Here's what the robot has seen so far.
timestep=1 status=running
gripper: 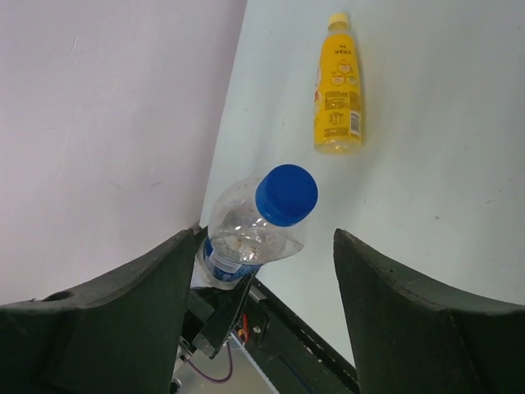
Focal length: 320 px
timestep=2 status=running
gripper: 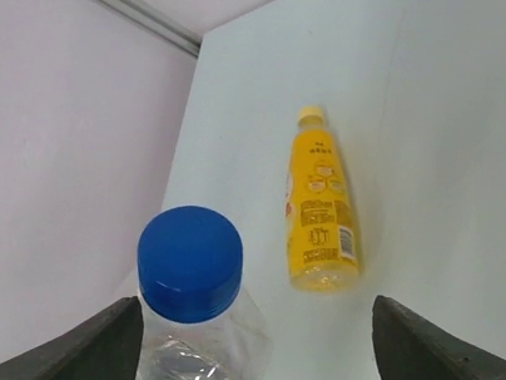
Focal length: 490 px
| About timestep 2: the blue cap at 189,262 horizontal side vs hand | Left |
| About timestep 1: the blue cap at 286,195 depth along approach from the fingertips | 0.8 inches |
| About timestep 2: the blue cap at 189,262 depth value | 5.0 inches |
